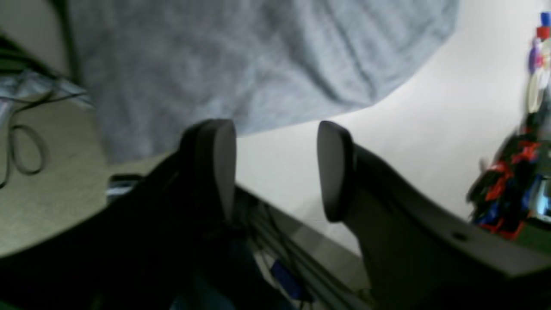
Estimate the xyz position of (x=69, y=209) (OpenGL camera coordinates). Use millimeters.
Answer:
(-660, -171, -743)

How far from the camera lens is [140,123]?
14.2 centimetres

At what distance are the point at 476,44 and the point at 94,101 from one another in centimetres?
47.2

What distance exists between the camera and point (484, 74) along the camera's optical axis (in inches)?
15.54

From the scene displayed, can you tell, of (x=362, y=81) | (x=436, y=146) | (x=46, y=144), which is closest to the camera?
(x=362, y=81)

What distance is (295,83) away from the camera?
190 mm

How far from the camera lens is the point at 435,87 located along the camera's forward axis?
31.3cm

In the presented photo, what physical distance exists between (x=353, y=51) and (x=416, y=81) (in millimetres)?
123

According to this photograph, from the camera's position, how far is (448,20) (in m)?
0.284

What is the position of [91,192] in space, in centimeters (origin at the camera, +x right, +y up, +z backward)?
(-60.3, -12.2, -76.5)

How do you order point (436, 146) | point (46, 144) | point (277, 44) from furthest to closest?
point (46, 144), point (436, 146), point (277, 44)

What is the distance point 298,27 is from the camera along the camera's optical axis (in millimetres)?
179

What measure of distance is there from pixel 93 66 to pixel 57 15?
28mm

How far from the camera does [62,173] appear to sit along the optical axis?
712mm

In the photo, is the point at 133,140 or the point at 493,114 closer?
the point at 133,140

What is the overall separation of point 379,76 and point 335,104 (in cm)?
6.4

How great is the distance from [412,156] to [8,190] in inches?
39.78

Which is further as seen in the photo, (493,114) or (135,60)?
(493,114)

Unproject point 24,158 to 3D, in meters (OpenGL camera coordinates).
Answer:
(-0.714, -0.008, -0.656)

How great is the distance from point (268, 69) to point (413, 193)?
13.9 centimetres

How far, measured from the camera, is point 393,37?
23.7 centimetres

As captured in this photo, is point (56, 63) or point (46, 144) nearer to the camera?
point (56, 63)

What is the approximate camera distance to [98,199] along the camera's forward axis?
779 mm
